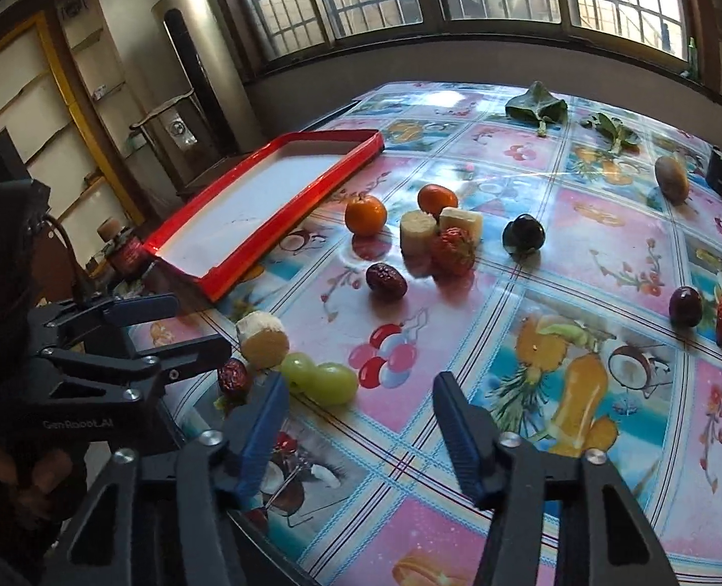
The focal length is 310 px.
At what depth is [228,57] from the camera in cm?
141.2

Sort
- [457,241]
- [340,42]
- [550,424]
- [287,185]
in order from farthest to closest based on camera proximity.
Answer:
[340,42], [287,185], [457,241], [550,424]

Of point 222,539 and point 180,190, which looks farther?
point 180,190

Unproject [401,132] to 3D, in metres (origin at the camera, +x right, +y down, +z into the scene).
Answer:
(0.060, -0.239, 0.418)

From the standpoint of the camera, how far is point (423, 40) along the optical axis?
3.319 ft

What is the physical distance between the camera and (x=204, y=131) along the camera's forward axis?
149.3cm

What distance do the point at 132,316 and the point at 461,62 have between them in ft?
4.702

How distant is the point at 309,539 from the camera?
113 mm

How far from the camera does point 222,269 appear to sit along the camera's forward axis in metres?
0.237

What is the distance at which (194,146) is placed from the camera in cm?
145.0

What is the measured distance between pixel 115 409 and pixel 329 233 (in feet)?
0.741

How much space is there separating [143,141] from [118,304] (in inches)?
77.15

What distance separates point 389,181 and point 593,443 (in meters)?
0.299

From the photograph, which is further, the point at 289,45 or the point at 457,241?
the point at 289,45

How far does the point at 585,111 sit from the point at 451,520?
58.3 cm

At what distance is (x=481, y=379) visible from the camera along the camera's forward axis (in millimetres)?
154

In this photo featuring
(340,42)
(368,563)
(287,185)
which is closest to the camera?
(368,563)

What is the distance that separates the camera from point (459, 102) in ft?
1.540

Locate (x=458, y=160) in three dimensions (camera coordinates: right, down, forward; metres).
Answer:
(0.110, -0.150, 0.317)

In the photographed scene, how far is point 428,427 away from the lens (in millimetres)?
143

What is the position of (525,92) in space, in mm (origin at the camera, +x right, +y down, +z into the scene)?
(312, -381, 438)

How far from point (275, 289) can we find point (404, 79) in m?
1.432

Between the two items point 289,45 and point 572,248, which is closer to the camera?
point 572,248
